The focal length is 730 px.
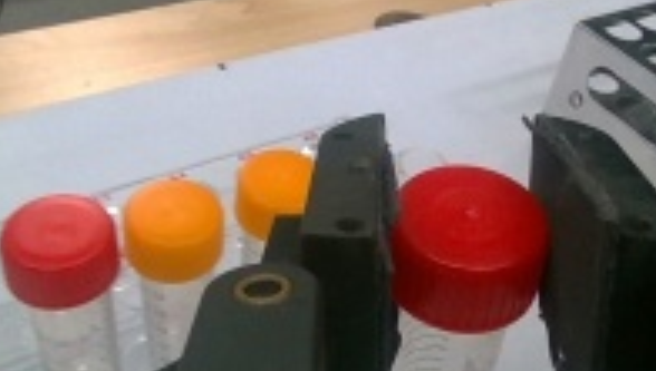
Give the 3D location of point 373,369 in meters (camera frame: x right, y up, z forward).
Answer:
(0.005, -0.021, 0.083)

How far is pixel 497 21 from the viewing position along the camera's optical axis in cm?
47.8

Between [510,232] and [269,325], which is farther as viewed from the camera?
[510,232]

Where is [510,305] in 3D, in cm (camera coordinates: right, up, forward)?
(2.4, -1.6, 9.5)

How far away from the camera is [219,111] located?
0.374 metres

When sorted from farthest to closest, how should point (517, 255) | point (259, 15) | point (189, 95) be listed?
point (259, 15) → point (189, 95) → point (517, 255)

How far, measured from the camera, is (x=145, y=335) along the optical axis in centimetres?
17.8

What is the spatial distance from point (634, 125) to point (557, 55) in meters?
0.138

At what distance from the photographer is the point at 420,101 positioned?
401mm

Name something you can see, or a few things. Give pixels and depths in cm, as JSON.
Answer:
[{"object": "red-capped tube", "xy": [460, 269], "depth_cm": 9.1}]

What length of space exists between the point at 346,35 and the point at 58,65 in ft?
0.546

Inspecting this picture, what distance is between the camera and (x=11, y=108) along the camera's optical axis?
39.2 centimetres

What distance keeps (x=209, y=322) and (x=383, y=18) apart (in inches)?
17.99

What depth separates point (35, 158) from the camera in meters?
0.336

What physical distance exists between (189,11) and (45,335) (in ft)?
1.193

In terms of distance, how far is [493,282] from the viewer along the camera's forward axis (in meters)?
0.092

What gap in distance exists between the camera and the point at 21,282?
13.7 cm

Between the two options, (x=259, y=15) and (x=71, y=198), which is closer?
(x=71, y=198)
